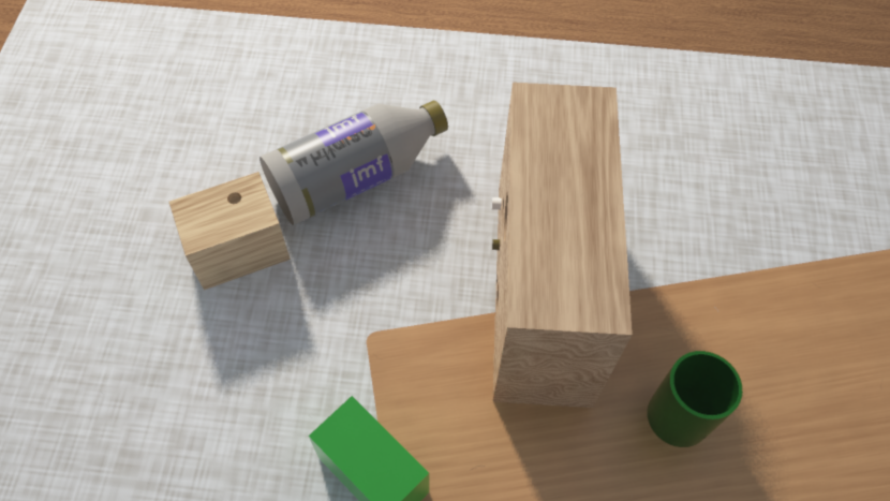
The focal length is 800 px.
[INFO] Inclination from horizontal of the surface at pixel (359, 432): 0°
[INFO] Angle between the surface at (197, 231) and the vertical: 90°
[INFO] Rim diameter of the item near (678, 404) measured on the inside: 4.5 cm
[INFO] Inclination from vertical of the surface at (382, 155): 37°
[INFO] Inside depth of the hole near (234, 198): 0.6 cm
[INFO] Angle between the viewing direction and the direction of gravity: 30°
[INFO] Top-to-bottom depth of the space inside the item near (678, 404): 6.8 cm
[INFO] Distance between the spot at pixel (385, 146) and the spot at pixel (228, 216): 14.2 cm
